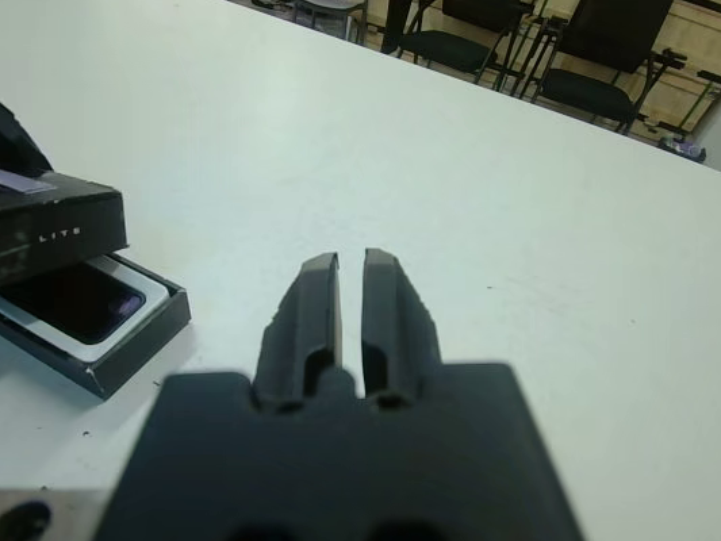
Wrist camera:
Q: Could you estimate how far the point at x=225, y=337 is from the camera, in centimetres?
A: Around 18.2 centimetres.
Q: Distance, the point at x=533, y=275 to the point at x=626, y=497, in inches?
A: It comes to 5.5 inches.
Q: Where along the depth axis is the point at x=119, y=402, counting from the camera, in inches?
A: I'd estimate 5.9 inches.
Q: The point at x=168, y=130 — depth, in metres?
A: Depth: 0.324 metres.
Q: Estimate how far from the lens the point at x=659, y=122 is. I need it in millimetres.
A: Its depth is about 2025 millimetres.
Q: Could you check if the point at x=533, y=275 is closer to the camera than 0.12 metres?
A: no
